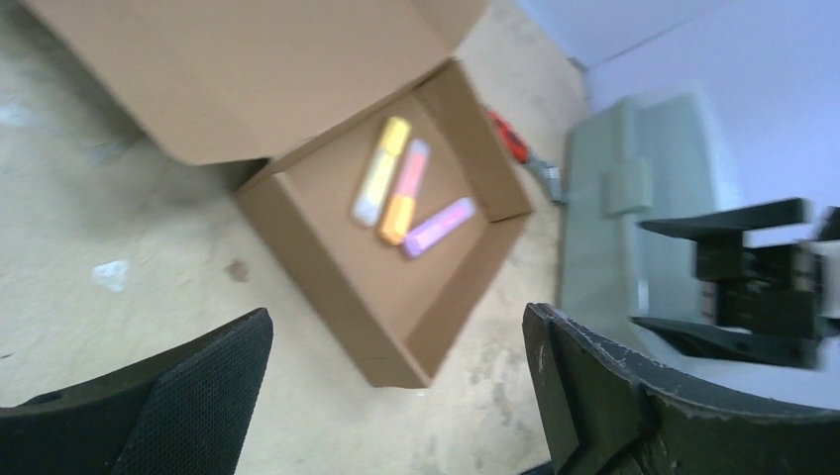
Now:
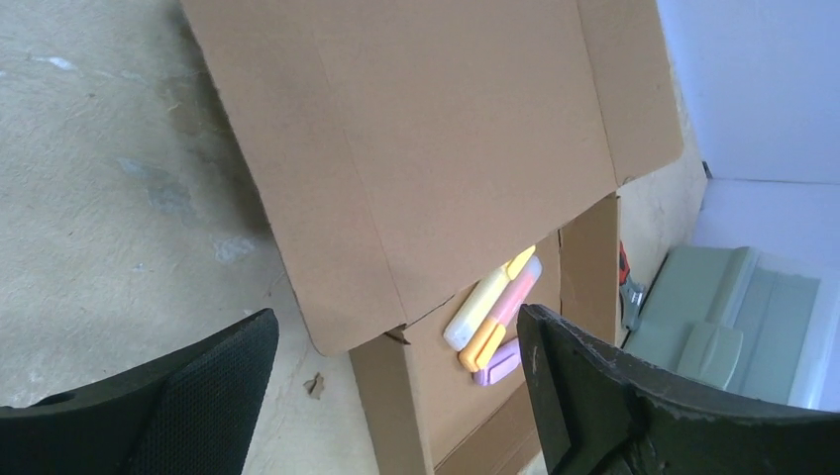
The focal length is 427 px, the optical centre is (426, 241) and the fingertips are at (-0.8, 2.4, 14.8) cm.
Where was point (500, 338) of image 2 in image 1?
[411, 209]
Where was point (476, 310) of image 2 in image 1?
[373, 186]
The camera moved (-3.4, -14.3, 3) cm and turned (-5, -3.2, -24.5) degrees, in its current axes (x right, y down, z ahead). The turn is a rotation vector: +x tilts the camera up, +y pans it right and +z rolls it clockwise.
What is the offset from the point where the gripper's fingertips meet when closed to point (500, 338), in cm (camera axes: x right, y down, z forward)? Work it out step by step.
In image 1: (411, 209)
Lens distortion: small
Without the rotation = (411, 209) rotated by (5, 3.2, 24.5) degrees = (457, 174)
Parallax in y = 174 − 338 = -164 px
Pixels from centre = 174 − 241 = -67 px
Depth = (focal length × move down − pixels from centre × move ahead) / parallax = (427 × (-14.3) − (-67) × 3) / (-164) = (-6106.1 − (-201)) / (-164) = -5905.1 / (-164) = 36.0 cm
Right of the camera = (x − centre x) × depth / focal length = (500 − 426) × 36.0 / 427 = 6.2 cm
Down from the camera = (y − centre y) × depth / focal length = (338 − 241) × 36.0 / 427 = 8.2 cm
From the fingertips = (right, down, depth) − fingertips = (6.2, 8.2, 36.0) − (-0.8, 2.4, 14.8) = (7.0, 5.8, 21.2) cm
Would the fingertips close on that exact spot? no
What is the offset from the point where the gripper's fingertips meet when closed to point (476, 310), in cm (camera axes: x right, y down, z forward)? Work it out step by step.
In image 1: (373, 186)
Lens distortion: small
Without the rotation = (373, 186) rotated by (5, 3.2, 24.5) degrees = (431, 137)
Parallax in y = 137 − 310 = -173 px
Pixels from centre = 137 − 241 = -104 px
Depth = (focal length × move down − pixels from centre × move ahead) / parallax = (427 × (-14.3) − (-104) × 3) / (-173) = (-6106.1 − (-312)) / (-173) = -5794.1 / (-173) = 33.5 cm
Right of the camera = (x − centre x) × depth / focal length = (476 − 426) × 33.5 / 427 = 3.9 cm
Down from the camera = (y − centre y) × depth / focal length = (310 − 241) × 33.5 / 427 = 5.4 cm
From the fingertips = (right, down, depth) − fingertips = (3.9, 5.4, 33.5) − (-0.8, 2.4, 14.8) = (4.7, 3.0, 18.7) cm
Would the fingertips close on that exact spot? no
